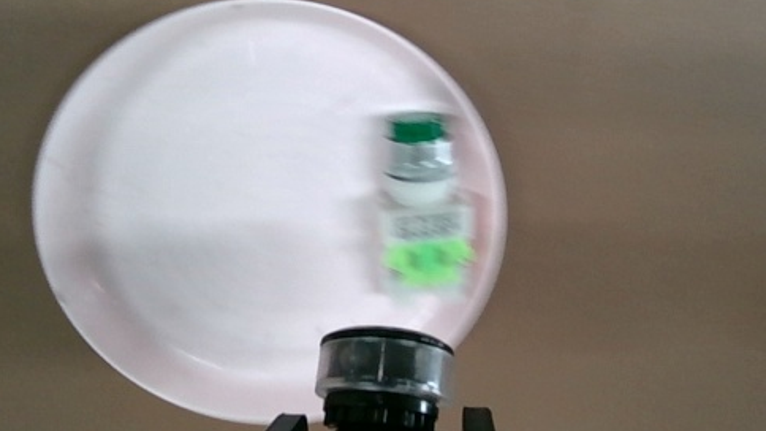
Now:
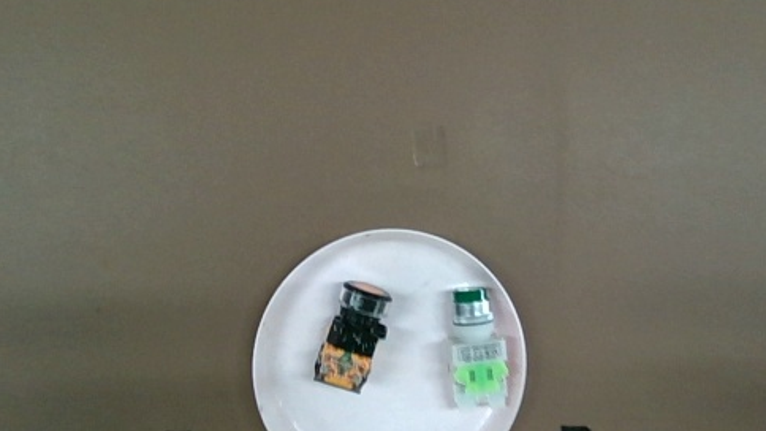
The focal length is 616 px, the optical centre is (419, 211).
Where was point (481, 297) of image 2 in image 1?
[436, 134]
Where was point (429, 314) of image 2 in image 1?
[349, 152]
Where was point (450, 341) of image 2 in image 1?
[381, 200]
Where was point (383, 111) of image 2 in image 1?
out of view
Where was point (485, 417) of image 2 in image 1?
[429, 309]
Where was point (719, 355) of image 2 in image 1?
out of view
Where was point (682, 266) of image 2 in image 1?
[759, 98]
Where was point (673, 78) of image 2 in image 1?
out of view
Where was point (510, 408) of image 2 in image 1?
[468, 298]
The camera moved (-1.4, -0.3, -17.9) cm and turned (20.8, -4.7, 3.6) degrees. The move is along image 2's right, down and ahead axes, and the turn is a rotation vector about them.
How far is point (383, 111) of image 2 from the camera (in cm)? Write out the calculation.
Match in image 1: out of view, so can't triangulate
Estimated depth ≈ 43.5 cm
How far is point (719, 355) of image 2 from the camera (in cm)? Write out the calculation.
Match in image 1: out of view, so can't triangulate
Estimated depth ≈ 45.2 cm
